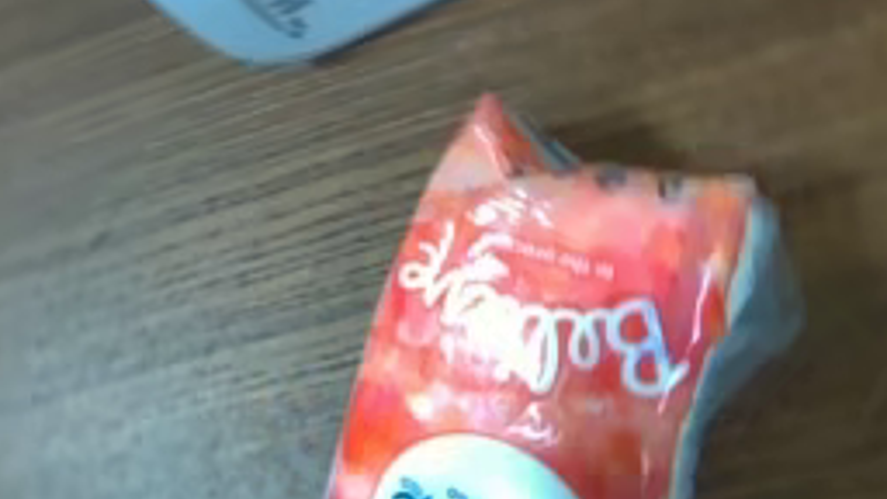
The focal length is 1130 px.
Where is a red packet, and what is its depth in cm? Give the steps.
Location: (587, 306)
Opposite edges: (382, 304), (700, 432)
Size in the image = sqrt((700 - 382)^2 + (432 - 304)^2) = 343 px
True size: about 4.8 cm
Distance from the camera = focal length * true size / size in the image = 1130 * 4.8 / 343 = 15.8 cm
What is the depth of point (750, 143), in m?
0.192
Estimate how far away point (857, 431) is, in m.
0.176
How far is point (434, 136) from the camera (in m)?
0.209
